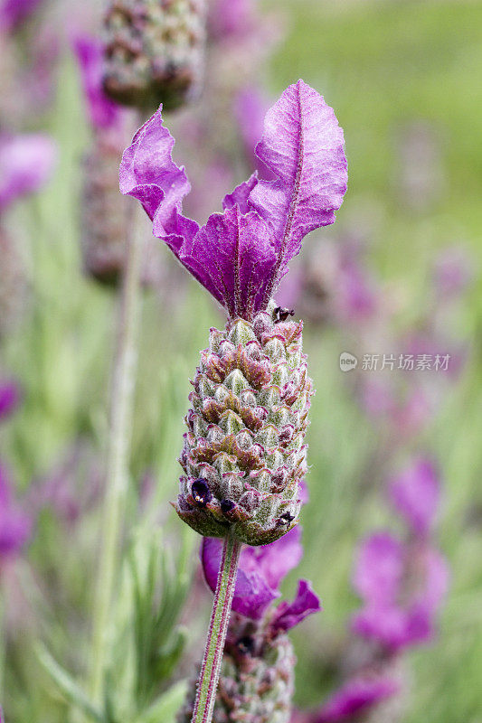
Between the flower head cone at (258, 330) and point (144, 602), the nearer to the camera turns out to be the flower head cone at (258, 330).
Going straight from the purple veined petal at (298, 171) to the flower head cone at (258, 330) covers 18 millimetres.
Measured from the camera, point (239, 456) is 129 millimetres away.
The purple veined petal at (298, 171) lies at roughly 135 millimetres from the camera.
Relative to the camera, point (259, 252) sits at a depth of 133 millimetres.
